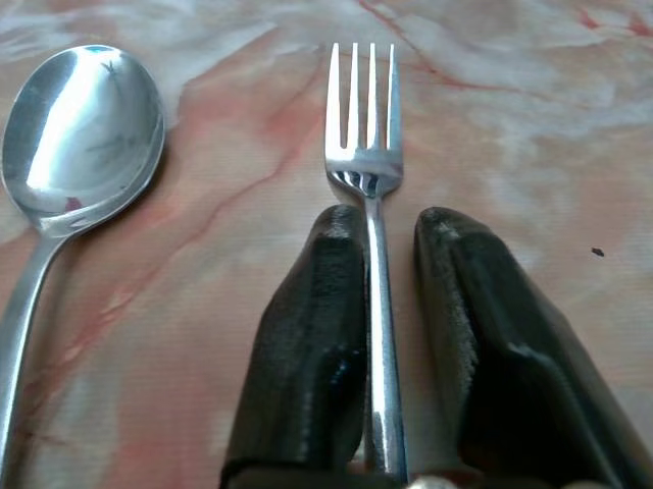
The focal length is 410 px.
Of the pair the spot at pixel x=109, y=120 and the spot at pixel x=495, y=55, the one farther out is the spot at pixel x=495, y=55.
Of the pair the spot at pixel x=242, y=241 and the spot at pixel x=235, y=67, the one farther out is the spot at pixel x=235, y=67.
Of the pair the spot at pixel x=168, y=151 and the spot at pixel x=18, y=262, the one farther out is the spot at pixel x=168, y=151.
From the viewpoint of this photo, the spot at pixel x=255, y=217 is 113 millimeters away.
The 3D distance between the spot at pixel x=255, y=217 and the spot at pixel x=242, y=241 comes to 9 millimeters.
Between the spot at pixel x=109, y=120 and the spot at pixel x=235, y=67, the distance is 43 millimeters.
A string stretched from the spot at pixel x=18, y=262 to the spot at pixel x=168, y=151 would measure 49 millimeters.
